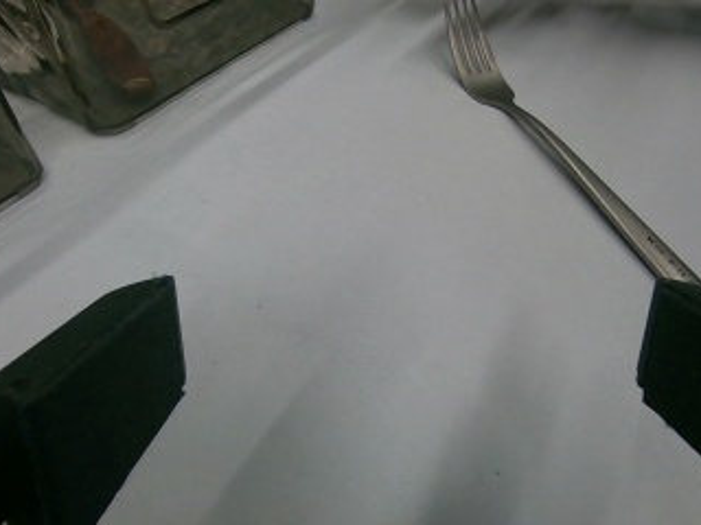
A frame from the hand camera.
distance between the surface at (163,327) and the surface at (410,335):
8.3 cm
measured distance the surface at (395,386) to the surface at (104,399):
8.3 cm
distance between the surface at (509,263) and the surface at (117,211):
13.8 cm
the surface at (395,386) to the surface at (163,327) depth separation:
5.5 cm
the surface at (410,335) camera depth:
14.4 cm
